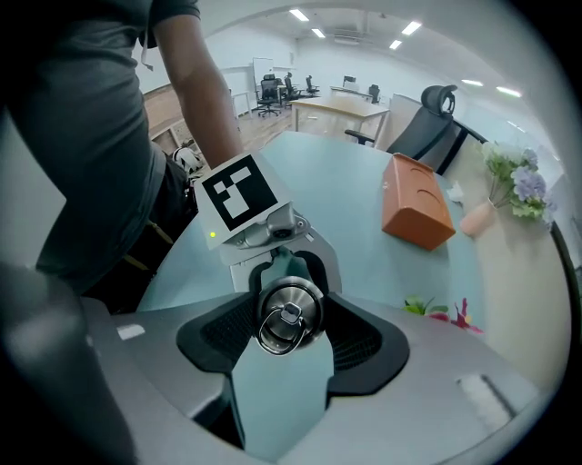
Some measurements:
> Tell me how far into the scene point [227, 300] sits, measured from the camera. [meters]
About 0.071 m.
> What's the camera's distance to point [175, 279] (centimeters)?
Somewhere near 21.2 cm.
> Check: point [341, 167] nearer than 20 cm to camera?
nope
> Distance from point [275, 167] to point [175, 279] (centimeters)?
It's about 37.8 cm.
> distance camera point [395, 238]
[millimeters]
261 mm or so.
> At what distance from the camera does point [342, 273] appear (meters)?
Roughly 0.226 m from the viewpoint.
